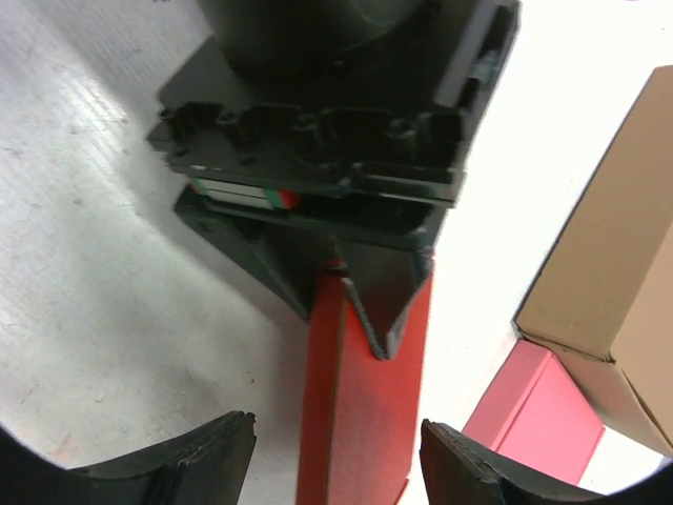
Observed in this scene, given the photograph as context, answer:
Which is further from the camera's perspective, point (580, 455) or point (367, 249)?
point (580, 455)

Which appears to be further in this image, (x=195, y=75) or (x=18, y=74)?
(x=18, y=74)

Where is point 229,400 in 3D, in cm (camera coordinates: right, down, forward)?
(-4.8, 6.8, 18.8)

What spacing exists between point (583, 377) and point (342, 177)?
0.28 meters

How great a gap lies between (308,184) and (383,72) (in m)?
0.02

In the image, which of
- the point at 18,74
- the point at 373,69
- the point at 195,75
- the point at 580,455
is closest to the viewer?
the point at 373,69

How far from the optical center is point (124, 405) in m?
0.16

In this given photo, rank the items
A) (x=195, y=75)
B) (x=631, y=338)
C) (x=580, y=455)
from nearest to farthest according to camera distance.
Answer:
(x=195, y=75) < (x=631, y=338) < (x=580, y=455)

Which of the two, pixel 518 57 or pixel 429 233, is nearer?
pixel 429 233

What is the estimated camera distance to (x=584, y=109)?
0.30 meters

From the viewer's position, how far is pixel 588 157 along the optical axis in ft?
1.00

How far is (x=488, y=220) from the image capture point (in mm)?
264

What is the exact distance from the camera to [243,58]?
0.275ft

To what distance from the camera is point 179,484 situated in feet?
0.25

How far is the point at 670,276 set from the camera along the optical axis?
249 mm

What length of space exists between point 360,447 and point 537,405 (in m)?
0.18

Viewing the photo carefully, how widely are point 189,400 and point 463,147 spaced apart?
160 mm

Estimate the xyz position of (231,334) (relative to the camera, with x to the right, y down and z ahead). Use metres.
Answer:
(-0.046, 0.037, 0.184)

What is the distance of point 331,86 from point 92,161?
11.0cm

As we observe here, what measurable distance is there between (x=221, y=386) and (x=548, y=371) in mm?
213

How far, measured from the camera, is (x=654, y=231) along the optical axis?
0.25 m

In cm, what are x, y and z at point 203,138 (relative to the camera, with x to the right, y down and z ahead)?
(-2.9, -2.5, 9.1)

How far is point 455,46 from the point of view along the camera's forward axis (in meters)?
0.07
